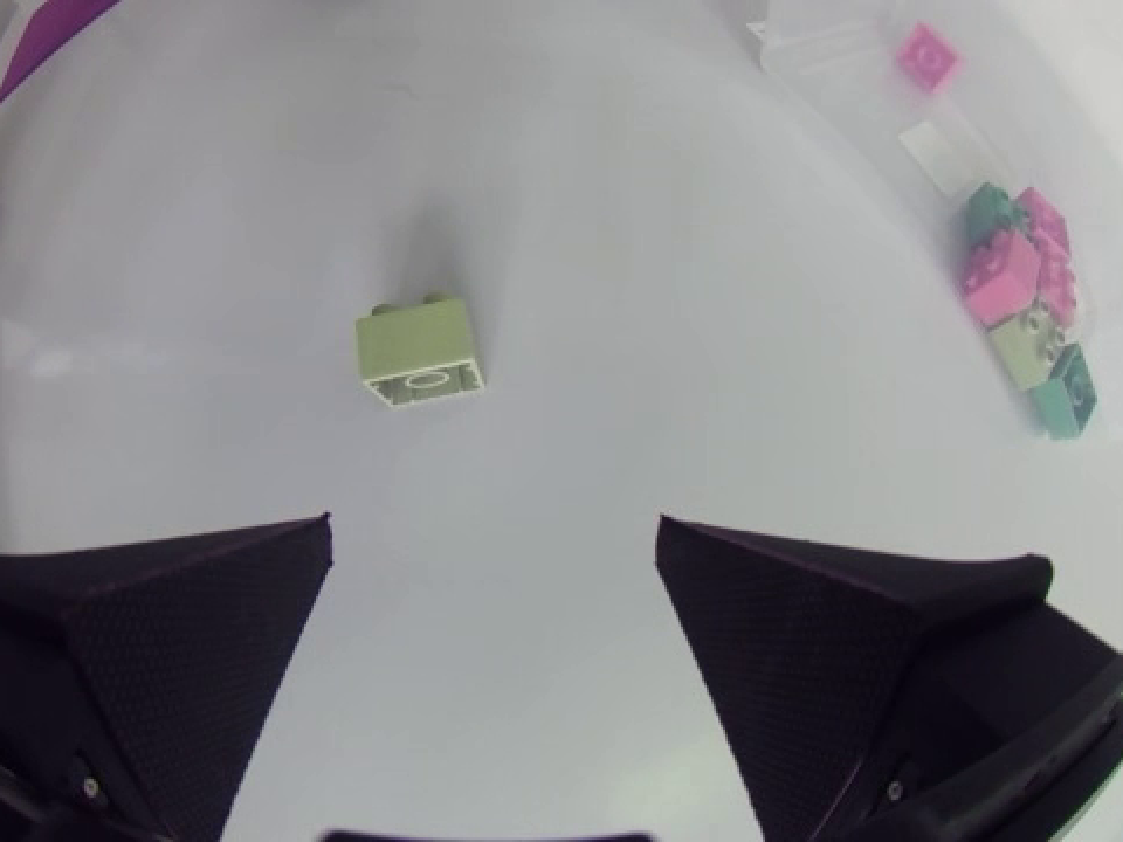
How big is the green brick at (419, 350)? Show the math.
Physical size ~ 3.3 cm
Endpoints: (359, 363), (473, 339)
Size in the image = sqrt((473 - 359)**2 + (363 - 339)**2) = 116 px
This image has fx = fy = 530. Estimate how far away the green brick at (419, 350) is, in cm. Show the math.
Distance = focal length * physical size / size in the image = 530 * 3.3 / 116 = 15.1 cm
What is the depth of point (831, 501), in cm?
15.2
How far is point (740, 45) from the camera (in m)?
0.20
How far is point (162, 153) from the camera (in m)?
0.21
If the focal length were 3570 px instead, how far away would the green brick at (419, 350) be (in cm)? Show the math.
Distance = focal length * physical size / size in the image = 3570 * 3.3 / 116 = 101.6 cm
